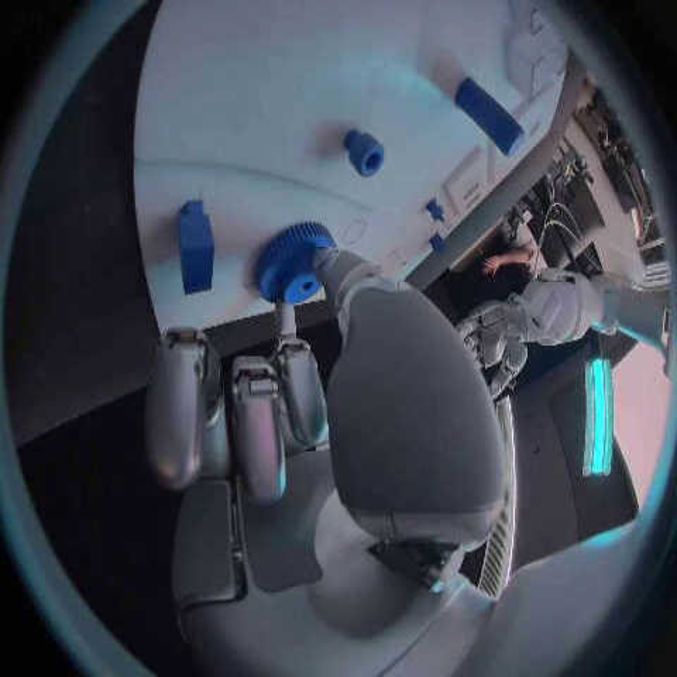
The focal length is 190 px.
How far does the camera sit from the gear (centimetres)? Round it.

13 centimeters.

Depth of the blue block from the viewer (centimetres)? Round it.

6 centimeters.

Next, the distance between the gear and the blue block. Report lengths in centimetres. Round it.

8 centimeters.

